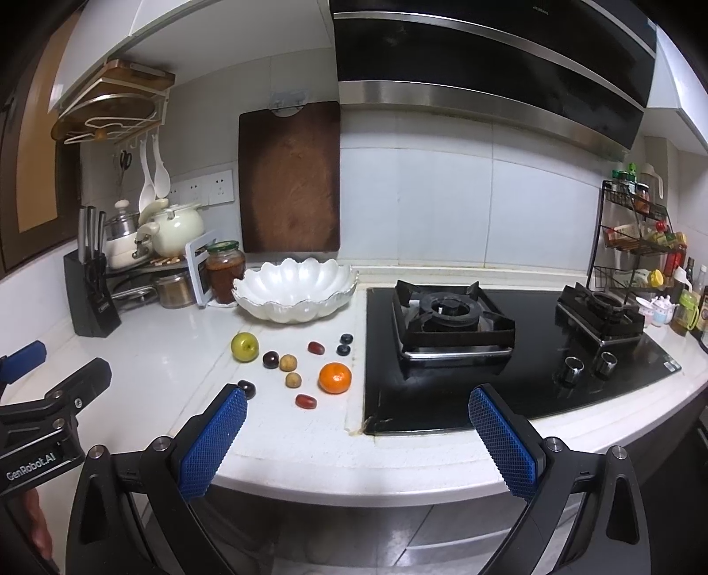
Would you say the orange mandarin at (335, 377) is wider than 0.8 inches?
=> yes
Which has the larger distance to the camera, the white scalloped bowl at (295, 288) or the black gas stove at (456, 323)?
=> white scalloped bowl
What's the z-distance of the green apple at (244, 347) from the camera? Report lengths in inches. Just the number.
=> 15.9
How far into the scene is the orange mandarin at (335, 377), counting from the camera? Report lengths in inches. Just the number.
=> 13.8
